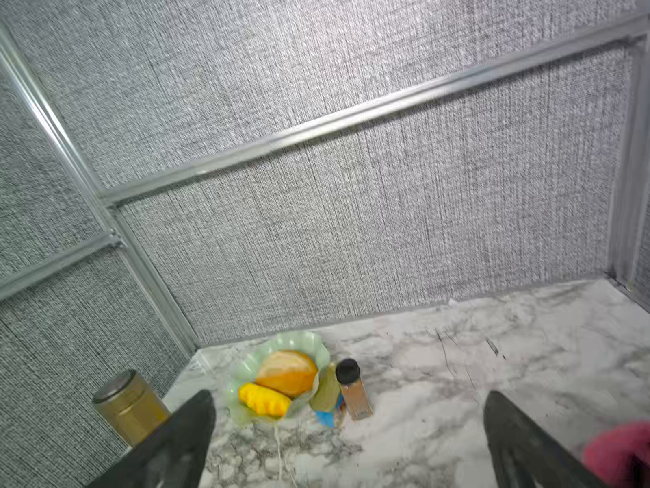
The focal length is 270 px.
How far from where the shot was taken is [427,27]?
1.631 ft

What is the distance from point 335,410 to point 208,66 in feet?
2.227

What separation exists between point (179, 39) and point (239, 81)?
0.430 ft

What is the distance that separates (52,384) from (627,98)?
125.1 centimetres

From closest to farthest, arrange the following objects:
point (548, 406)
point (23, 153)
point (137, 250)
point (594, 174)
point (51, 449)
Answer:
point (548, 406) → point (594, 174) → point (51, 449) → point (23, 153) → point (137, 250)

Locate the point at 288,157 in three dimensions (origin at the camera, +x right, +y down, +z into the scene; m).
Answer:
(-0.081, -0.186, 0.638)

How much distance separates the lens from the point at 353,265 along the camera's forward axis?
724mm

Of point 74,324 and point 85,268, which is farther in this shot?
point 85,268

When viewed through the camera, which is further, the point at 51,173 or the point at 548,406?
the point at 51,173

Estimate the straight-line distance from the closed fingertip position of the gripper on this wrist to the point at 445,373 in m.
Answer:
0.492

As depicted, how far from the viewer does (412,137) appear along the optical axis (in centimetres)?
57.6

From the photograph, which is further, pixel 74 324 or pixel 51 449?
pixel 74 324

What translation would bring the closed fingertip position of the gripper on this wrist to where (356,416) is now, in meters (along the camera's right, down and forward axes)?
(0.050, 0.236, 0.383)

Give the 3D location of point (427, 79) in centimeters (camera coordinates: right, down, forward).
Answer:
(20.4, -30.4, 52.9)

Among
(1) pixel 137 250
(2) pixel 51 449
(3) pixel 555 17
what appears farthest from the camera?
(1) pixel 137 250

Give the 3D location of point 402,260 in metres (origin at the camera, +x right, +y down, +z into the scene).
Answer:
(0.204, 0.041, 0.694)

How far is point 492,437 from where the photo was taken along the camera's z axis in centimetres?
8.3

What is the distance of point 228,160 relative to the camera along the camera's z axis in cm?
63.7

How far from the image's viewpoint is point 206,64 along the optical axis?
58.2 centimetres

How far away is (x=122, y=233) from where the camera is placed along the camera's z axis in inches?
30.46

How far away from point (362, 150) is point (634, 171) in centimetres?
54.0

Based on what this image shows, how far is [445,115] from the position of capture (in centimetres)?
54.8

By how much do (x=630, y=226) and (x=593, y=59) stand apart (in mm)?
325

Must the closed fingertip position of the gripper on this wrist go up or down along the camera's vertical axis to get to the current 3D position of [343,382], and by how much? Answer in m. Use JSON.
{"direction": "down", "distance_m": 0.167}

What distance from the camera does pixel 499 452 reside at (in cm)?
7.9

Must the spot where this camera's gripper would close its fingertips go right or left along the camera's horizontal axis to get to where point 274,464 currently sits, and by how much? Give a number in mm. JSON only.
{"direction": "left", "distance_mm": 93}

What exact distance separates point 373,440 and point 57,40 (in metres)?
0.957
